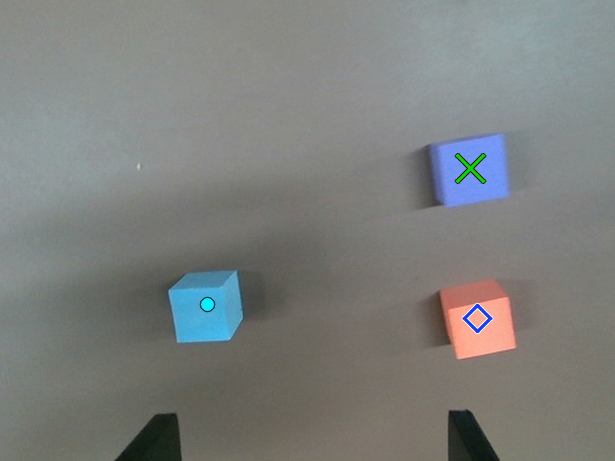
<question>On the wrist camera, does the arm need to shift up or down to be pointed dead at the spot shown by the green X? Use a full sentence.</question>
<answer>As shown by the wrist cam, the gripper reaches the spot shown by the green X in aim by moving up.</answer>
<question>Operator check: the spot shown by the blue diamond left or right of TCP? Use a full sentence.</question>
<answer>To line up with the spot shown by the blue diamond, the gripper must shift right.</answer>
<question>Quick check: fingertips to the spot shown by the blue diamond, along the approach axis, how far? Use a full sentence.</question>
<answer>The along-axis distance from the fingertips to the spot shown by the blue diamond works out to 0.306 m.</answer>
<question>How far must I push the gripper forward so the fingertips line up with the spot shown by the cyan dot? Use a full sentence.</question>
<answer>For the fingertips to be even with the spot shown by the cyan dot, the arm must advance 0.312 m.</answer>
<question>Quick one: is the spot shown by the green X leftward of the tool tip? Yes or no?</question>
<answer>no</answer>
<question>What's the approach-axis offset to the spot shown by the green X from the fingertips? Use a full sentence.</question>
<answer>Along where the gripper points, the separation between its tips and the spot shown by the green X is 0.279 m.</answer>
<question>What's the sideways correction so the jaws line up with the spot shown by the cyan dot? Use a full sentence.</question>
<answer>The left/right gap between the gripper fingers and the spot shown by the cyan dot measures 0.129 m to the left.</answer>
